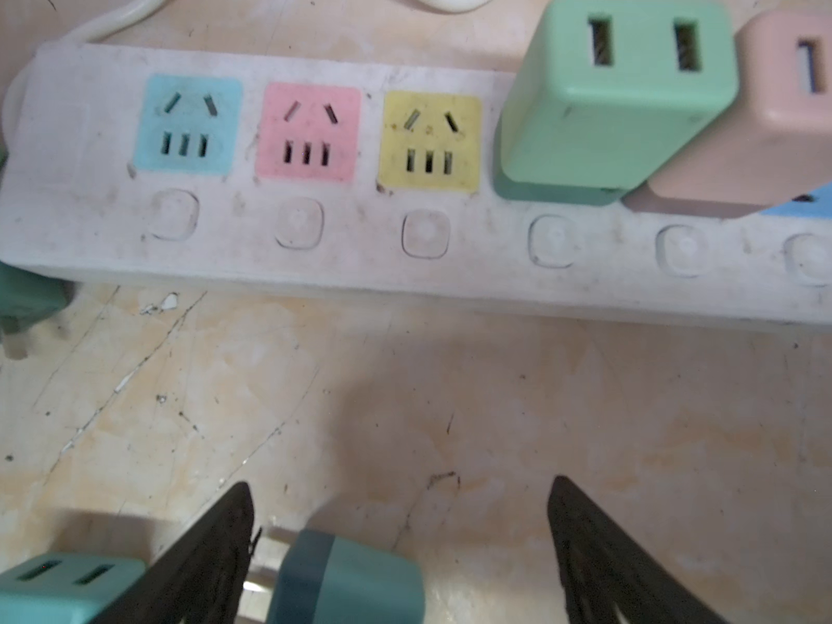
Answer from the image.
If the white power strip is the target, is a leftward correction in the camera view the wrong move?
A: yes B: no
B
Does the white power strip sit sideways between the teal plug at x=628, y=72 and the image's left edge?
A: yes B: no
A
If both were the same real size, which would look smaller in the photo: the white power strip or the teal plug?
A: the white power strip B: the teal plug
A
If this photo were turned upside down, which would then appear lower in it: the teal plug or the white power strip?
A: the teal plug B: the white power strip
A
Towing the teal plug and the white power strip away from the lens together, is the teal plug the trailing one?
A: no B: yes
B
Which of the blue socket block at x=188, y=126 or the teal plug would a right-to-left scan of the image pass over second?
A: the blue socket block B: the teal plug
A
